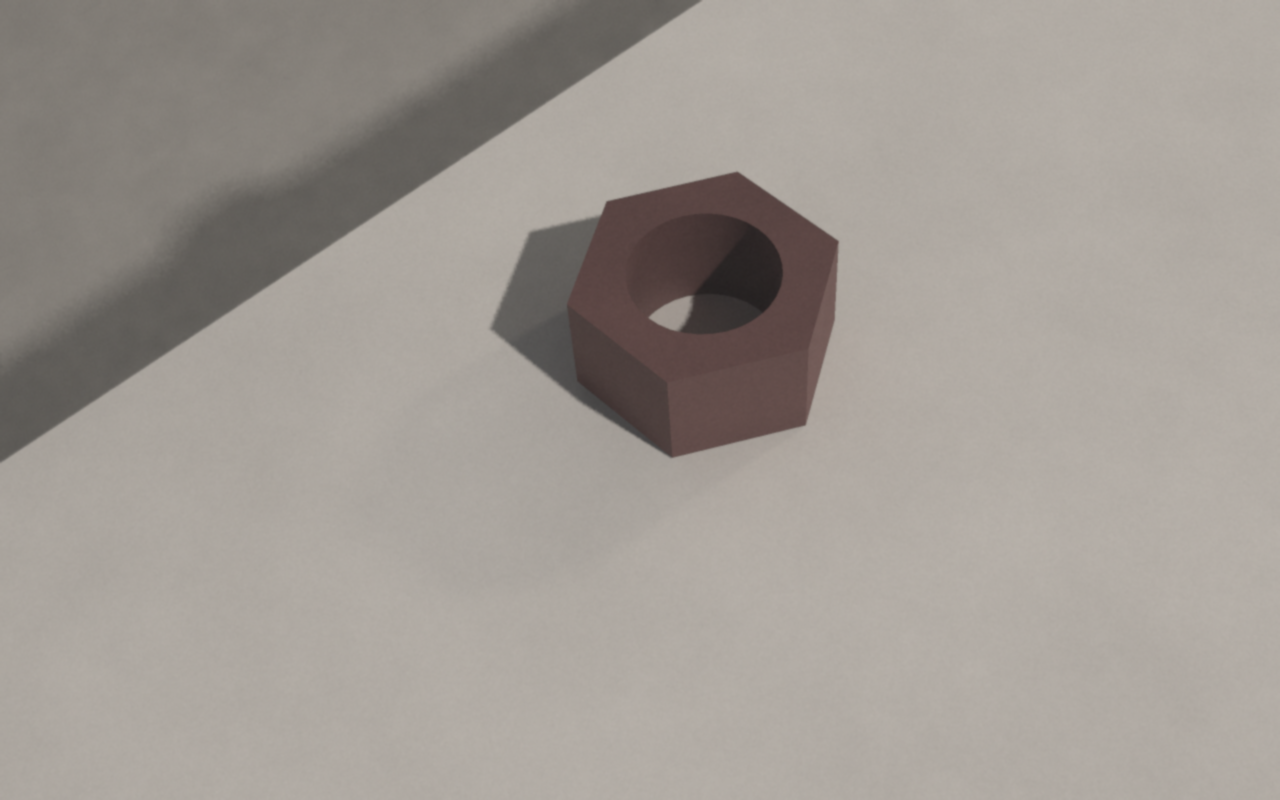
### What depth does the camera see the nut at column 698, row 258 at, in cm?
30.1

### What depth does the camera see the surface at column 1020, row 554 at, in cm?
27.5

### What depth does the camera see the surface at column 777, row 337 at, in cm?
27.6

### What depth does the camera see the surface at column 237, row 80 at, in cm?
149.5

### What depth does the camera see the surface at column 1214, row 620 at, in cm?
26.7

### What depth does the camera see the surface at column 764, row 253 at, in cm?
29.3

